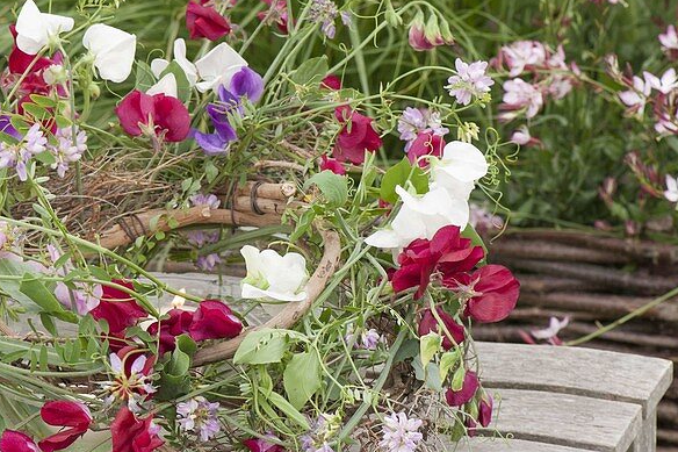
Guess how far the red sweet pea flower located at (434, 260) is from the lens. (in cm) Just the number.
113.4
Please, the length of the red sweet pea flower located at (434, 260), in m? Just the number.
0.048
